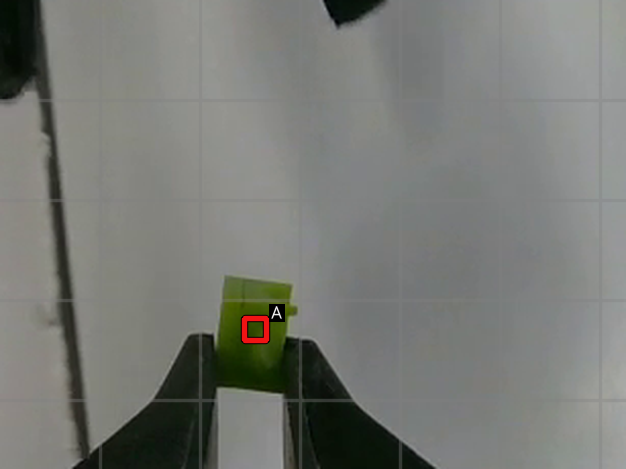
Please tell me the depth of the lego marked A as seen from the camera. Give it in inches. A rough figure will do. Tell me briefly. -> Approximately 5 inches.
